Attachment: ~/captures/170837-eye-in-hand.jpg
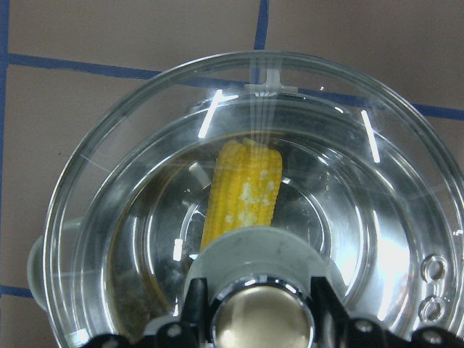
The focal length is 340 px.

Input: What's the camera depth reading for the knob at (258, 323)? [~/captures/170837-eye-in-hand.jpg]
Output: 144 mm
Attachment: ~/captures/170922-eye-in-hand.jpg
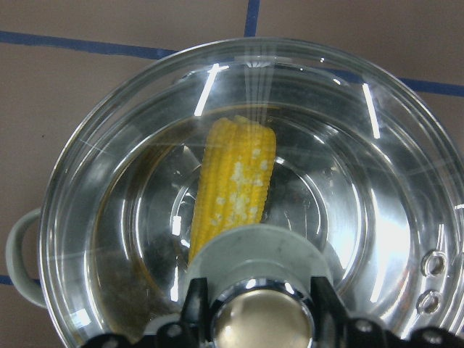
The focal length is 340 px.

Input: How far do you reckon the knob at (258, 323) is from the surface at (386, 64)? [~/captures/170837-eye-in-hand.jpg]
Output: 280 mm
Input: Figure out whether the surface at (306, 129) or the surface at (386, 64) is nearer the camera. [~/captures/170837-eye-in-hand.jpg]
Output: the surface at (306, 129)
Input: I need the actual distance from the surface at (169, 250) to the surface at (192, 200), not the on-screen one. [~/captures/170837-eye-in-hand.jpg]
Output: 47 mm
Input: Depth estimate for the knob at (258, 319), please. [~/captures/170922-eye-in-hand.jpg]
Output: 134 mm
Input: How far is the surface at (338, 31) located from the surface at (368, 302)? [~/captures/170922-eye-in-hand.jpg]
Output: 229 mm
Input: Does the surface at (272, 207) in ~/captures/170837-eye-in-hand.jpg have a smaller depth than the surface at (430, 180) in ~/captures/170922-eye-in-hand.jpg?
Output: no
